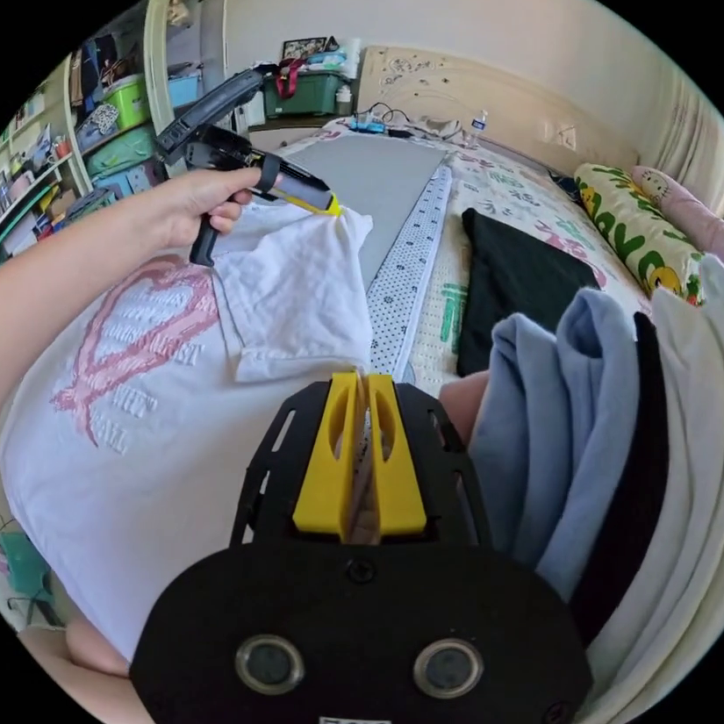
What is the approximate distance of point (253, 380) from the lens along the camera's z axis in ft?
1.062

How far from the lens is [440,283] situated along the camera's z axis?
0.497m

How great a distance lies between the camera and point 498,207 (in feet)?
2.690

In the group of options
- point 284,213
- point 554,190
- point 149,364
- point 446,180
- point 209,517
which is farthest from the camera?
point 554,190

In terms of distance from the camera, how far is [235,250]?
1.629 ft

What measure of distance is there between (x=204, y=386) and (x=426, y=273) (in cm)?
47.0

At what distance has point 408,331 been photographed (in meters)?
0.416

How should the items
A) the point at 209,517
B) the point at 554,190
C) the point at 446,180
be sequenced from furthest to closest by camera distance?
the point at 554,190 → the point at 446,180 → the point at 209,517

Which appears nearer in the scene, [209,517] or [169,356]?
[209,517]

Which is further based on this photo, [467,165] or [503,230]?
[467,165]

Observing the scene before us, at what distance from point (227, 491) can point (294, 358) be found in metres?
0.192

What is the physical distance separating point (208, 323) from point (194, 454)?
0.219m

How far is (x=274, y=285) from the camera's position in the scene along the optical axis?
0.416 m

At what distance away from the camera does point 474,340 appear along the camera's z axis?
0.415 m

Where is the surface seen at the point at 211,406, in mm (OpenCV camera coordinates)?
(-210, 59, 304)

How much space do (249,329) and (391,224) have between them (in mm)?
467

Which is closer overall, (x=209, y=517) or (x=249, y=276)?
(x=209, y=517)

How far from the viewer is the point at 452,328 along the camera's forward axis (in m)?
0.435

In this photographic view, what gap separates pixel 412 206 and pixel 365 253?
1.081 ft

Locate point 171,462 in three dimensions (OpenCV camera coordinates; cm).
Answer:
(-25.8, 13.0, 25.8)

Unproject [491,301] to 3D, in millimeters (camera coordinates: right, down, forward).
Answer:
(264, -128, 462)

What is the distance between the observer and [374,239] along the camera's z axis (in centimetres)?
55.3

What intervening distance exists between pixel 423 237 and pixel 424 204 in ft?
0.737
